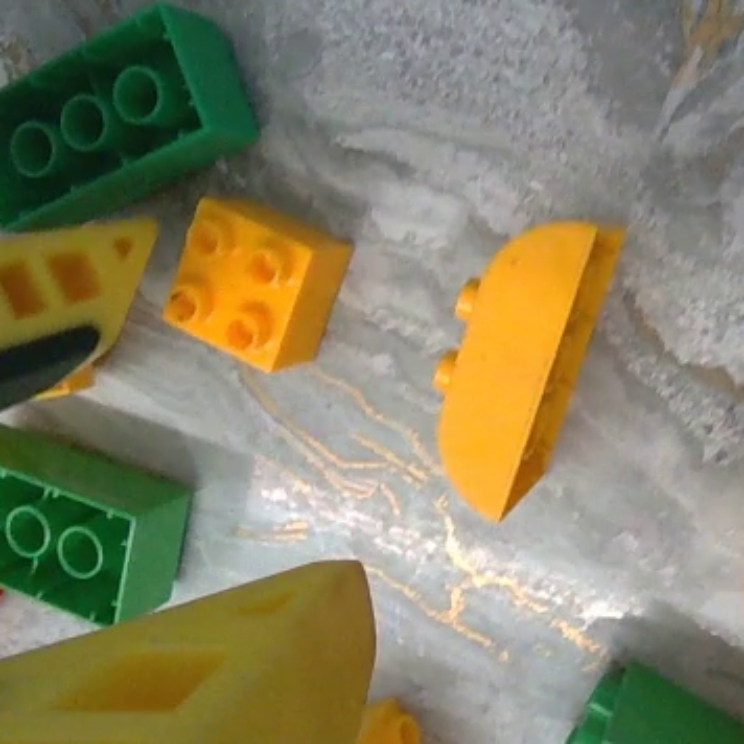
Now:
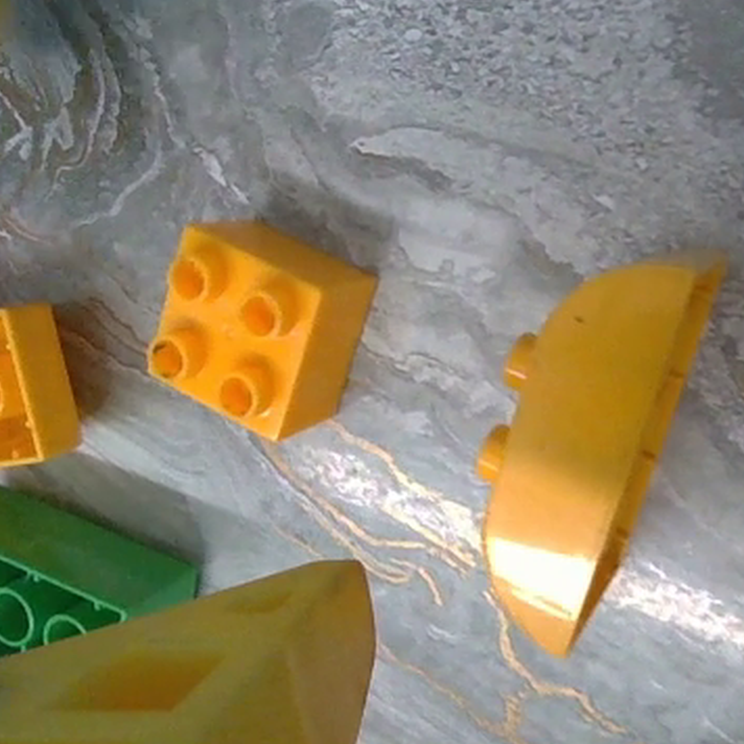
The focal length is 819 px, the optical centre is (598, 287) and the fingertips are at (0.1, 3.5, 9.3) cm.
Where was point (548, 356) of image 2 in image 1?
[489, 295]
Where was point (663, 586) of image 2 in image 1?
[577, 488]
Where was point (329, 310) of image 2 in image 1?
[316, 267]
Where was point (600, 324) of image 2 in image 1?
[529, 270]
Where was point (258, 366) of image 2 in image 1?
[258, 310]
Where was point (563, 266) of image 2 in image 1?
[501, 236]
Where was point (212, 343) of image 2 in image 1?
[220, 291]
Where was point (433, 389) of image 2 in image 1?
[396, 336]
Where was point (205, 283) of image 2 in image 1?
[218, 242]
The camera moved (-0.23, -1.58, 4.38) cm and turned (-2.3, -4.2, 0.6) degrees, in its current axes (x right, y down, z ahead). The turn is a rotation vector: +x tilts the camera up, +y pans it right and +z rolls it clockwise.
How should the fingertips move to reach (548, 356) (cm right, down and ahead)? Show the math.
Match in image 1: (489, 295)
Lens distortion: small
Corrected for the turn = (489, 295) rotated by (2.3, 4.2, -0.6) degrees = (550, 263)
Parallax in y = 263 - 356 = -93 px
Pixels from centre = 263 - 287 = -24 px
Depth = (focal length * move down - pixels from centre * move ahead) / parallax = (819 * (-1.58) - (-24) * 4.38) / (-93) = (-1294.02 - (-105.12)) / (-93) = -1188.9 / (-93) = 12.8 cm
Right of the camera = (x - centre x) * depth / focal length = (548 - 598) * 12.8 / 819 = -0.8 cm
Down from the camera = (y - centre y) * depth / focal length = (356 - 287) * 12.8 / 819 = 1.1 cm
From the fingertips = (right, down, depth) - fingertips = (-0.8, 1.1, 12.8) - (0.1, 3.5, 9.3) = (-0.9, -2.4, 3.5) cm
Between the fingers? no
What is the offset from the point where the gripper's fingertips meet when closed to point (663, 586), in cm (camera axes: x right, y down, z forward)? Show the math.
Match in image 1: (577, 488)
Lens distortion: small
Corrected for the turn = (577, 488) rotated by (2.3, 4.2, -0.6) degrees = (639, 454)
Parallax in y = 454 - 586 = -132 px
Pixels from centre = 454 - 287 = 167 px
Depth = (focal length * move down - pixels from centre * move ahead) / parallax = (819 * (-1.58) - 167 * 4.38) / (-132) = (-1294.02 - 731.46) / (-132) = -2025.48 / (-132) = 15.3 cm
Right of the camera = (x - centre x) * depth / focal length = (663 - 598) * 15.3 / 819 = 1.2 cm
Down from the camera = (y - centre y) * depth / focal length = (586 - 287) * 15.3 / 819 = 5.6 cm
From the fingertips = (right, down, depth) - fingertips = (1.2, 5.6, 15.3) - (0.1, 3.5, 9.3) = (1.1, 2.1, 6.0) cm
Between the fingers? no
